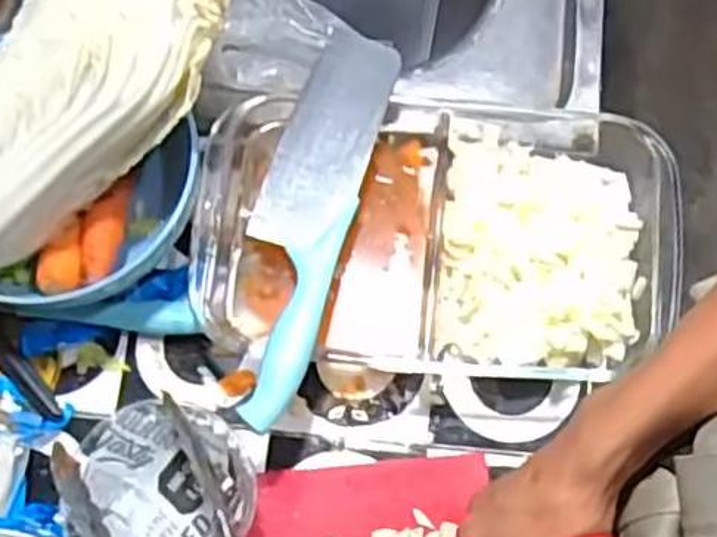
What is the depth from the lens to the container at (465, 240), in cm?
55.5
